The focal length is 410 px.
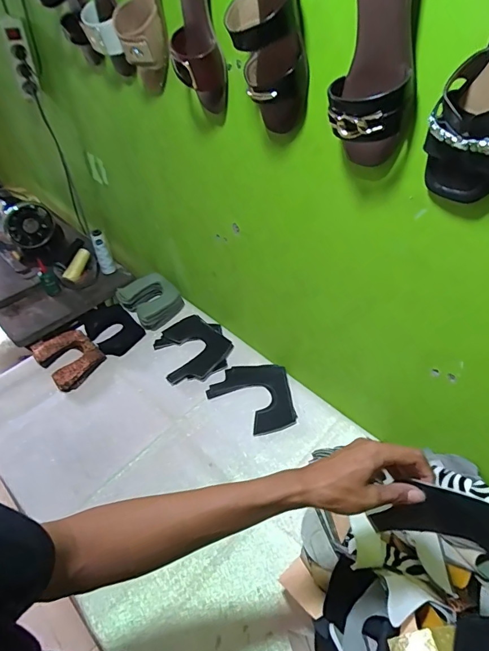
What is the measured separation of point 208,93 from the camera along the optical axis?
62.1cm

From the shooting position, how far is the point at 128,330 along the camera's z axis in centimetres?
108.3

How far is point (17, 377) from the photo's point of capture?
98.2cm

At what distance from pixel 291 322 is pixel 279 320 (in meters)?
0.044

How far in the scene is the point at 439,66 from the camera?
42.5cm

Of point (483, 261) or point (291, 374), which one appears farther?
point (291, 374)

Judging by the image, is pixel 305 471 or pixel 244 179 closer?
pixel 305 471

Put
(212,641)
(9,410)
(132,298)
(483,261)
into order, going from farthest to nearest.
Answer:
1. (132,298)
2. (9,410)
3. (212,641)
4. (483,261)

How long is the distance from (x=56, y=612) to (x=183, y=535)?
1.318 feet

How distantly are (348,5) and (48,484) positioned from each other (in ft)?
3.001

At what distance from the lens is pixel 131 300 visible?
1111 mm

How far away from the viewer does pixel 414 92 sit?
43.1cm

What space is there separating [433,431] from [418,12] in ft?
2.060

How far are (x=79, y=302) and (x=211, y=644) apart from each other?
2.949 ft

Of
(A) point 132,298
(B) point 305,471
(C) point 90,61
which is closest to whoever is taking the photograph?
(B) point 305,471

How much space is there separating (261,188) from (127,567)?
600 mm

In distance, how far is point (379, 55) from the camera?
0.433 meters

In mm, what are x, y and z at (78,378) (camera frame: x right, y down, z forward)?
(-396, 126, 973)

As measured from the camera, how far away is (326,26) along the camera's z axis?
48.0 centimetres

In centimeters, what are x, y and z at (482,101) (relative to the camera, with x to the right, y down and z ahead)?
(22.4, -21.1, 38.5)

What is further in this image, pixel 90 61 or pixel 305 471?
pixel 90 61

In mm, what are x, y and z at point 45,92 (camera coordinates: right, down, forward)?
(-539, -631, 1107)

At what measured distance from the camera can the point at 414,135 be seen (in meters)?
0.463
